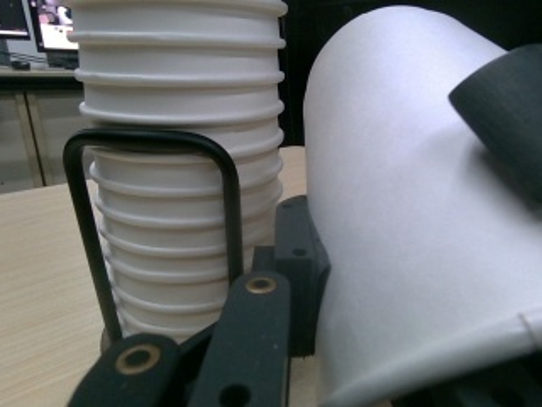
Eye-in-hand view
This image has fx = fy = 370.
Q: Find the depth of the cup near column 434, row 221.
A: Estimated at 6.3 cm.
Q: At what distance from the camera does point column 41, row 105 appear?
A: Maybe 138.4 cm.
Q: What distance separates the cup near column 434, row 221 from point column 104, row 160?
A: About 12.6 cm, straight-line.
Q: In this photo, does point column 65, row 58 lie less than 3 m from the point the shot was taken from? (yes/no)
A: Yes.
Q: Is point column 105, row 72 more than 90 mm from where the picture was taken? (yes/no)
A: Yes.
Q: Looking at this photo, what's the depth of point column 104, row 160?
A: Maybe 14.6 cm.
